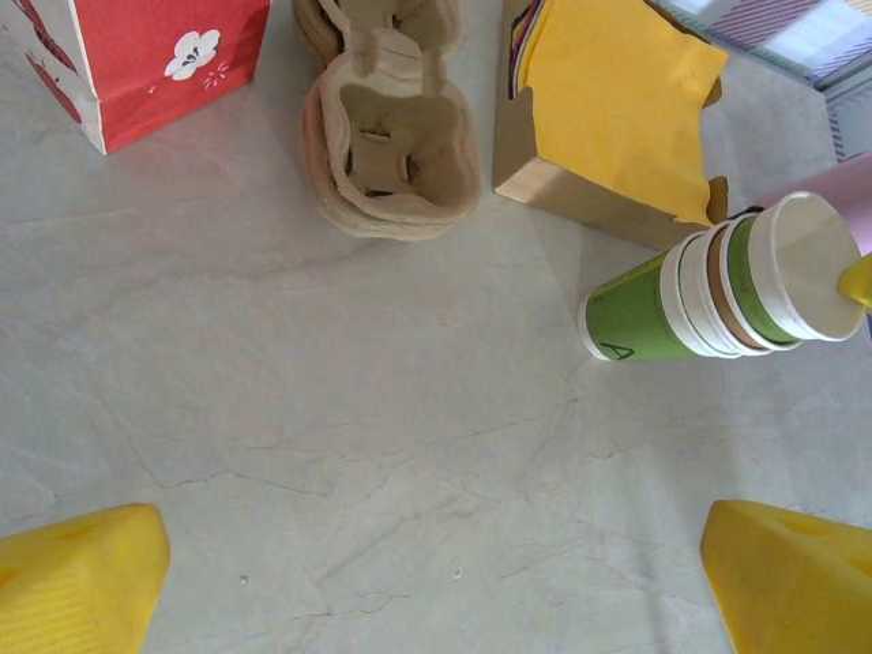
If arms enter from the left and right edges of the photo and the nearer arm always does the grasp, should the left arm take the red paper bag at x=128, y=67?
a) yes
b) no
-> a
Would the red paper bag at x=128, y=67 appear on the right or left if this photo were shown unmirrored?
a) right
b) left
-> b
